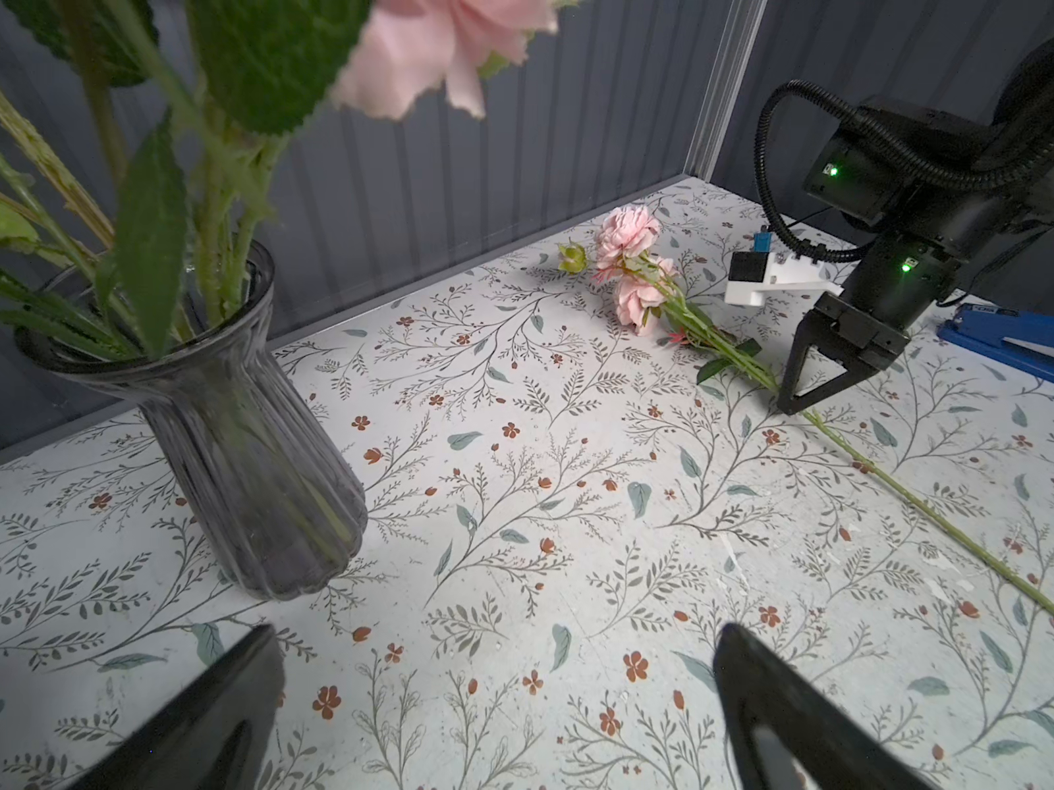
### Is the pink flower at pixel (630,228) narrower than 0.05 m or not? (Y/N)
N

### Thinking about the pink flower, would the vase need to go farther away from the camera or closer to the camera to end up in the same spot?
farther

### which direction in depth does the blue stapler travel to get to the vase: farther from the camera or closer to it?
closer

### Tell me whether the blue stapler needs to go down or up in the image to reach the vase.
down

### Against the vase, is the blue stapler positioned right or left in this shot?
right

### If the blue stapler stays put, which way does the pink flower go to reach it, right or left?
right

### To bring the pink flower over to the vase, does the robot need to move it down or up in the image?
down

